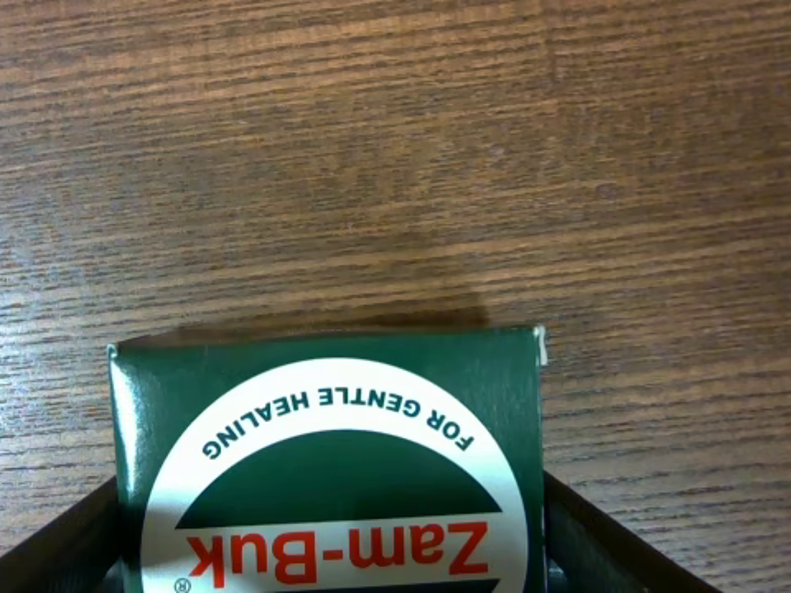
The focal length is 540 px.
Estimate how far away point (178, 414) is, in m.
0.08
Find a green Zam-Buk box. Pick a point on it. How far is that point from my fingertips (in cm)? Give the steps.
Where the fingertips would meet: at (346, 490), depth: about 9.5 cm
Green Zam-Buk box: at (332, 466), depth: about 7.8 cm
Forward = object depth - fingertip depth = 7.8 - 9.5 = -1.7 cm
Right of the fingertips: about -0.2 cm
Down from the fingertips: about -1.0 cm
Straight-line distance = sqrt(forward^2 + right^2 + down^2) = sqrt((-1.7)^2 + (-0.2)^2 + (-1.0)^2) = 2.0 cm
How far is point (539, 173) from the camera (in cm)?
10.8
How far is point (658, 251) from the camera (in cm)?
10.8
